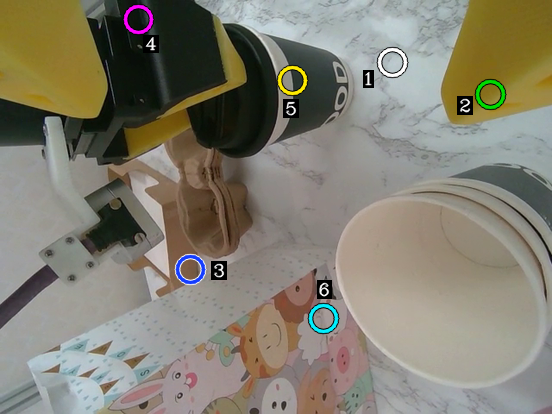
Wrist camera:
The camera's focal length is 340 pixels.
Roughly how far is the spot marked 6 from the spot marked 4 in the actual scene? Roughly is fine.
27 cm

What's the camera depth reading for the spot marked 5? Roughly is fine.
22 cm

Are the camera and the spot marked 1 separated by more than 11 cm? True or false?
True

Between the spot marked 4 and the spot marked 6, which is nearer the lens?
The spot marked 4

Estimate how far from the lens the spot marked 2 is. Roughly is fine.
8 cm

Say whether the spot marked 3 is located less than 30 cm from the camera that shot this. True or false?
False

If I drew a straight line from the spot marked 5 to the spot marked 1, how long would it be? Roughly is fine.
10 cm

